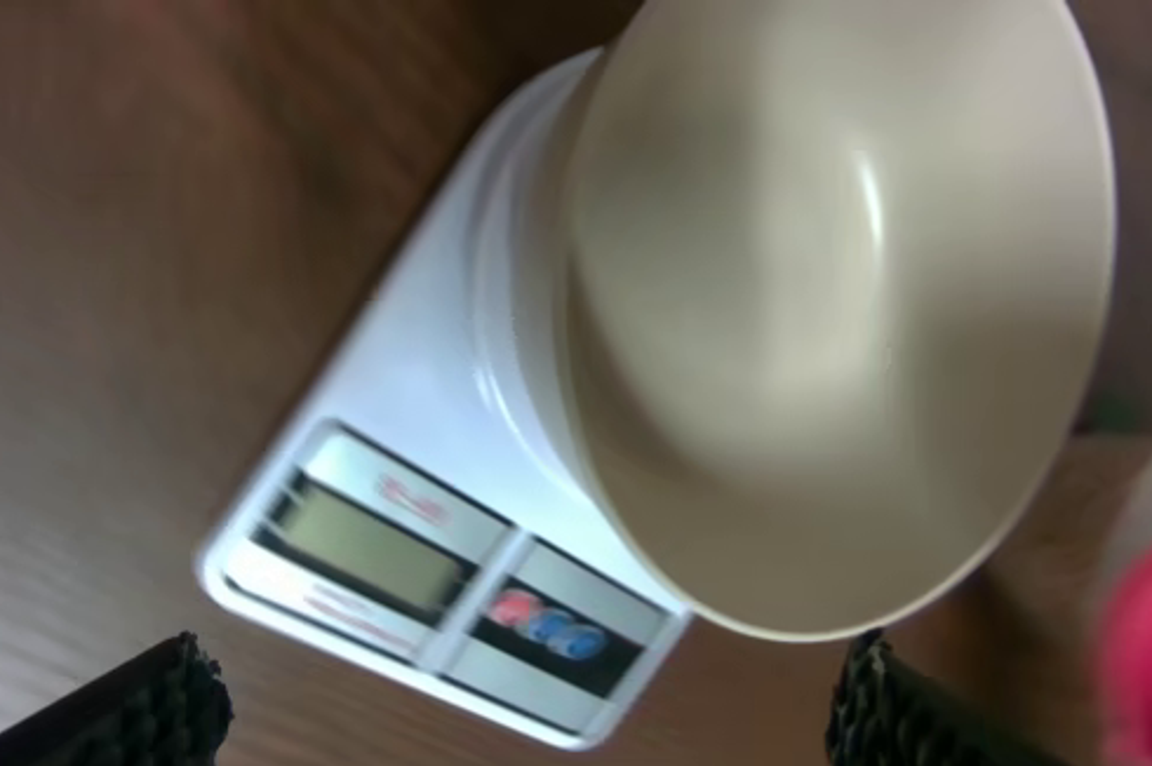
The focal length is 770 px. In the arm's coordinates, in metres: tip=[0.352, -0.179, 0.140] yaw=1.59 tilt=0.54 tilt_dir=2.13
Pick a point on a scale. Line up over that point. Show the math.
Scale: at (417, 548)
Spot straight below the gripper: (316, 467)
Gap right in the image ≈ 0.028 m
Gap up in the image ≈ -0.028 m
Image right, in the arm's axes = (cos(yaw), sin(yaw)) = (cos(1.59), sin(1.59)) = (-0.019, 1.000)
Image up, in the arm's axes = (-sin(yaw), cos(yaw)) = (-1.000, -0.019)
Move = gap right × image right + gap up × image up = 0.028 × (-0.019, 1.000) + (-0.028) × (-1.000, -0.019) = (0.027, 0.029) m
Goal = tip + move = (0.352, -0.179) + (0.027, 0.029) = (0.379, -0.150) m
Length of the move = √(0.027² + 0.029²) = 0.040 m
Lined up before moving (within 0.02 m)? 0.040 ≥ 0.02, so no
